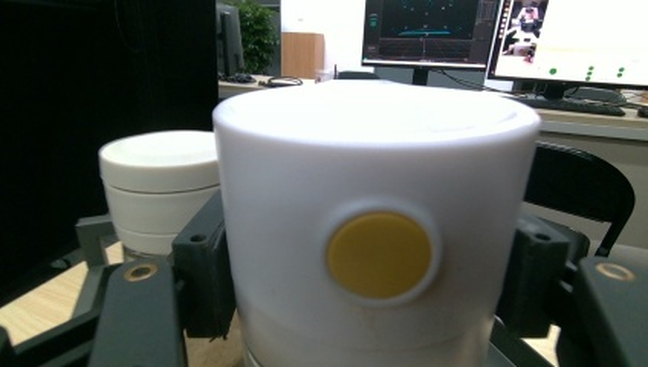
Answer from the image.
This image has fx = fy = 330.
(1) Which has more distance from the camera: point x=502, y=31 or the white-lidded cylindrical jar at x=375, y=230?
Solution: point x=502, y=31
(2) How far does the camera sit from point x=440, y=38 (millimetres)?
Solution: 1582
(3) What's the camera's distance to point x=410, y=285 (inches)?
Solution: 2.2
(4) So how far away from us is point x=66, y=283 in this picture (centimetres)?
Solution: 44.3
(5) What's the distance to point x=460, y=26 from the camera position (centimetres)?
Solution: 153.7
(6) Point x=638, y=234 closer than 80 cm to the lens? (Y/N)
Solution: N
